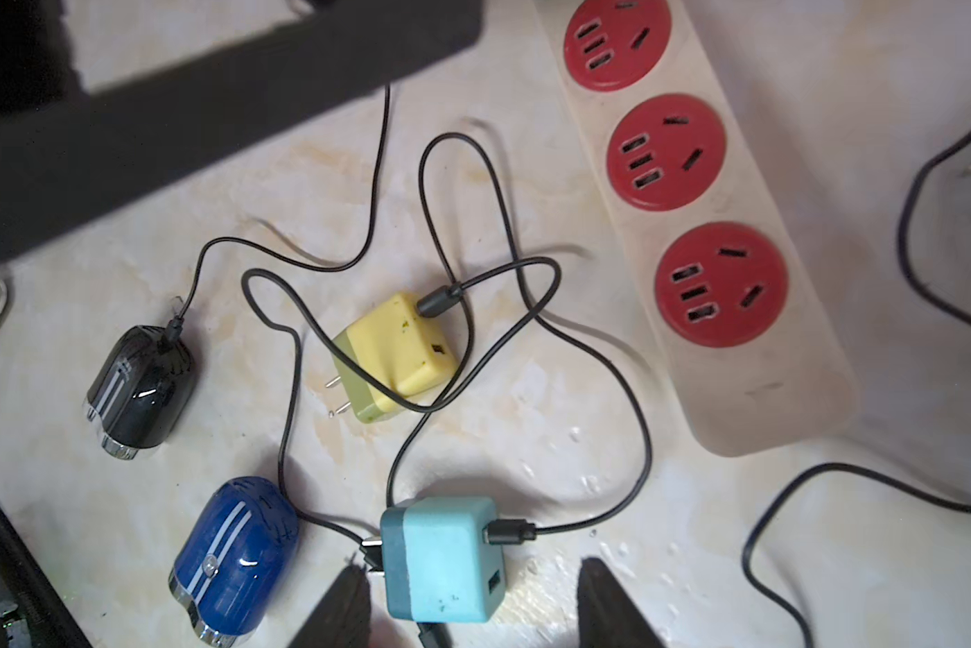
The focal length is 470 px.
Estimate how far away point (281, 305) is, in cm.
26.6
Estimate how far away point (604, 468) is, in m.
0.187
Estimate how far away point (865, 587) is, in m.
0.150
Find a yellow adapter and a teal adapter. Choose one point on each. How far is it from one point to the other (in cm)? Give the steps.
Yellow adapter: at (394, 342), depth ≈ 20.2 cm
Teal adapter: at (441, 556), depth ≈ 18.6 cm
Offset in the image plane ≈ 8.2 cm
Depth offset = 20.2 − 18.6 = 1.6 cm
Distance = √(offset in the image plane² + depth offset²) = √(8.2² + 1.6²) = 8.4 cm
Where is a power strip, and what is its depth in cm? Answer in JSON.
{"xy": [759, 368], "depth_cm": 14.2}
